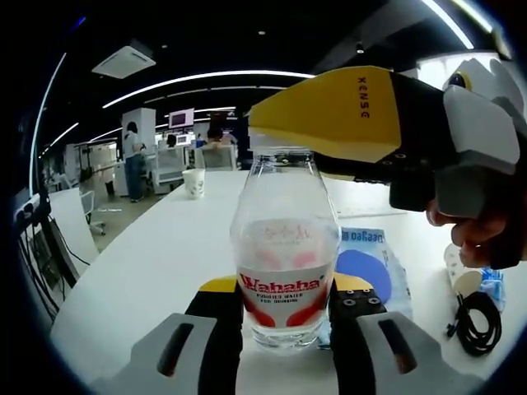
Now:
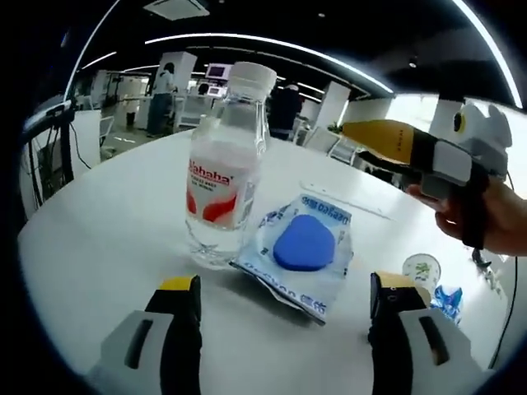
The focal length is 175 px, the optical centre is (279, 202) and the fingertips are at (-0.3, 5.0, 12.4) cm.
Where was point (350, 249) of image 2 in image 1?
[400, 266]
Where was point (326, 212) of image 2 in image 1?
[360, 238]
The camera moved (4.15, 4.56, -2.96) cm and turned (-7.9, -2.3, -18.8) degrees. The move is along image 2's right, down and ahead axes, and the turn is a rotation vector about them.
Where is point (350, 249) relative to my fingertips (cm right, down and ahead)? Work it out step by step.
Match in image 1: (400, 266)
Lens distortion: too large to triangulate
Estimated depth ≈ 22.7 cm
Right of the camera ≈ 10.0 cm
Down from the camera ≈ 6.7 cm
From the fingertips = (right, down, depth) - fingertips = (10.0, 6.7, 22.7) - (-0.3, 5.0, 12.4) = (10.3, 1.7, 10.3) cm
Between the fingers? no
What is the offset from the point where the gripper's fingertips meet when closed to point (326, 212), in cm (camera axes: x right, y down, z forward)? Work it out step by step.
Match in image 1: (360, 238)
Lens distortion: too large to triangulate
Estimated depth ≈ 29.4 cm
Right of the camera ≈ 8.1 cm
Down from the camera ≈ 1.8 cm
From the fingertips = (right, down, depth) - fingertips = (8.1, 1.8, 29.4) - (-0.3, 5.0, 12.4) = (8.4, -3.2, 17.0) cm
Between the fingers? no
